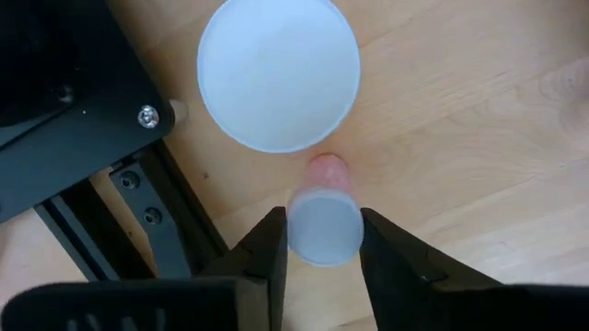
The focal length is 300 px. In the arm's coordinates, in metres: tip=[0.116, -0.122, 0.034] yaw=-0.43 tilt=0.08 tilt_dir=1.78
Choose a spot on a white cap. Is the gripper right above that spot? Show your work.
White cap: at (324, 225)
Where the gripper would land: (324, 219)
Offset right in the picture ≈ 0.000 m
Offset up in the picture ≈ 0.005 m (measured parallel to the ground, though from here the point appears below the landing spot)
Picture right, in the arm's axes = (cos(yaw), sin(yaw)) = (cos(-0.43), sin(-0.43)) = (0.909, -0.417)
Picture up, in the arm's axes = (-sin(yaw), cos(yaw)) = (0.417, 0.909)
Move = offset right · picture right + offset up · picture up = 0.000 · (0.909, -0.417) + 0.005 · (0.417, 0.909) = (0.002, 0.005) m
Goal = tip + move = (0.116, -0.122) + (0.002, 0.005) = (0.118, -0.117) m
Length of the move = √(0.002² + 0.005²) = 0.005 m
Lined up (within 0.02 m)? 0.005 < 0.02, so yes
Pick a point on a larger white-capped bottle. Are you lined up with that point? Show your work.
Larger white-capped bottle: at (277, 74)
Where the gripper would land: (324, 219)
Offset right in the picture ≈ -0.013 m
Offset up in the picture ≈ 0.051 m
Picture right, in the arm's axes = (cos(yaw), sin(yaw)) = (cos(-0.43), sin(-0.43)) = (0.909, -0.417)
Picture up, in the arm's axes = (-sin(yaw), cos(yaw)) = (0.417, 0.909)
Move = offset right · picture right + offset up · picture up = -0.013 · (0.909, -0.417) + 0.051 · (0.417, 0.909) = (0.009, 0.052) m
Goal = tip + move = (0.116, -0.122) + (0.009, 0.052) = (0.125, -0.070) m
Length of the move = √(0.009² + 0.052²) = 0.053 m
Lined up (within 0.02 m)? 0.053 ≥ 0.02, so no
